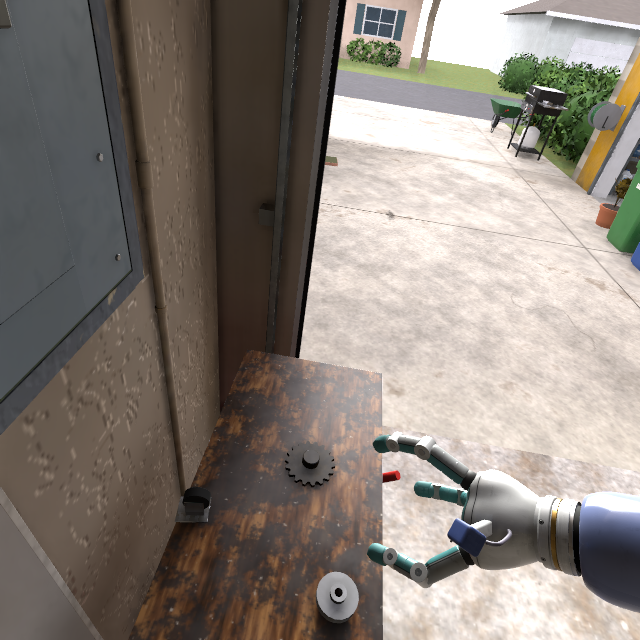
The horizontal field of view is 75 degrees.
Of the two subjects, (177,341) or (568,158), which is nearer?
(177,341)

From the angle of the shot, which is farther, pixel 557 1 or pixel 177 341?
pixel 557 1

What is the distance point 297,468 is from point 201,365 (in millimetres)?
680

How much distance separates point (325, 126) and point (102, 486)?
1.02 m

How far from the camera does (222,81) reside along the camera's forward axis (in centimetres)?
108.3

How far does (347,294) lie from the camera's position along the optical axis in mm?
3054

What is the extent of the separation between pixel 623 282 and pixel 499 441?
2.71 metres

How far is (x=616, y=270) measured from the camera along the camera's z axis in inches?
158.26

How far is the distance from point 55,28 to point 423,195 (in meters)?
5.08

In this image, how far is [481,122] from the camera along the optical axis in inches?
390.28

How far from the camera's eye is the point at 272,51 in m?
1.03

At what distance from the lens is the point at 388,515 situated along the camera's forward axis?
1.73m

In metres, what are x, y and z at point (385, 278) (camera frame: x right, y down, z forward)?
(0.523, -0.332, 3.316)

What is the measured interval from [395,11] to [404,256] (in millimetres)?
19346

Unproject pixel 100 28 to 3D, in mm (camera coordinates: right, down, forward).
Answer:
(-236, -313, 446)

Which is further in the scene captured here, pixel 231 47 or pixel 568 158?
pixel 568 158

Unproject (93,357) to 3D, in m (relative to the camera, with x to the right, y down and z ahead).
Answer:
(-0.410, 0.068, 0.752)

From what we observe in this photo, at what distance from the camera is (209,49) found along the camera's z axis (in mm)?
1031

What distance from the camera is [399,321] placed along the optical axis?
112.73 inches

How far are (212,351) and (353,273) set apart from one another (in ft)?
6.38

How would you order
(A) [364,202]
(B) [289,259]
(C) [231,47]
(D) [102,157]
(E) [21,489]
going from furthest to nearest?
(A) [364,202] > (B) [289,259] > (C) [231,47] > (E) [21,489] > (D) [102,157]

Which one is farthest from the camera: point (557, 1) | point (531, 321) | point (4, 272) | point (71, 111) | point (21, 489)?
point (557, 1)

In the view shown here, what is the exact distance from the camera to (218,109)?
112.3 centimetres
